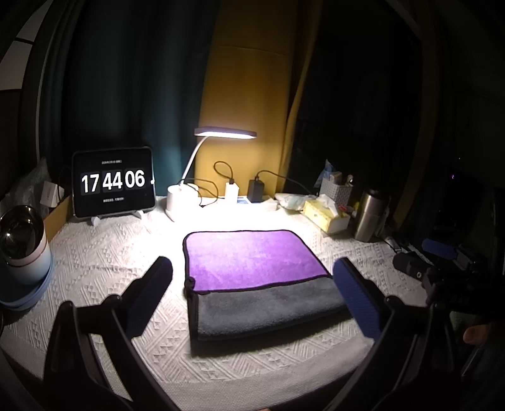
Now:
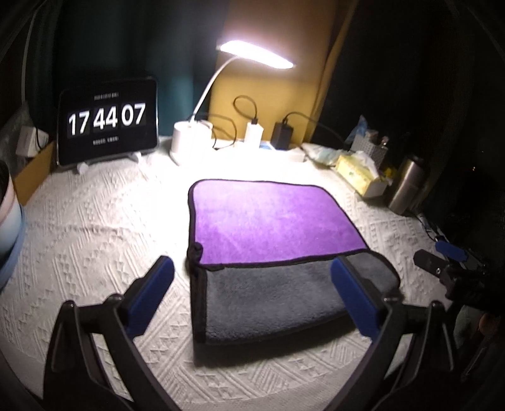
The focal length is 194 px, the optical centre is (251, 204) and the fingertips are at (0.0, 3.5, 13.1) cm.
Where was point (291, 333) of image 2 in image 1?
[257, 333]
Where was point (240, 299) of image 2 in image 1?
[222, 311]
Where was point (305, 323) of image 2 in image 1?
[268, 326]
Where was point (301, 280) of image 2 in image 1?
[266, 299]
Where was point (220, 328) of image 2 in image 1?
[208, 328]
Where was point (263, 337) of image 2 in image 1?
[237, 334]
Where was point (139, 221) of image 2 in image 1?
[147, 263]
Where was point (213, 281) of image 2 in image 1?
[203, 300]
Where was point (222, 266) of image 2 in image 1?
[209, 291]
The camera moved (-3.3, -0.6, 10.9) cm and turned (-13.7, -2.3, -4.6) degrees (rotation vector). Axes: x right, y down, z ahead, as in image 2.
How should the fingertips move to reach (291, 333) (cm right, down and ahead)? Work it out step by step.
Same point in image 1: (257, 333)
Lens distortion: too large to triangulate
Estimated depth ≈ 16.7 cm
Right of the camera ≈ 4.2 cm
Down from the camera ≈ 13.4 cm
From the fingertips = (right, down, depth) − fingertips = (4.2, 13.4, 16.7) − (0.0, 3.5, 13.1) = (4.2, 9.9, 3.6) cm
Between the fingers? no
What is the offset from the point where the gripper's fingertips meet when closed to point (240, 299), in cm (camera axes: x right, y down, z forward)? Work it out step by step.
Same point in image 1: (222, 311)
Lens distortion: too large to triangulate
Estimated depth ≈ 19.0 cm
Right of the camera ≈ -1.2 cm
Down from the camera ≈ 10.2 cm
From the fingertips = (right, down, depth) − fingertips = (-1.2, 10.2, 19.0) − (0.0, 3.5, 13.1) = (-1.2, 6.7, 5.9) cm
Between the fingers? no
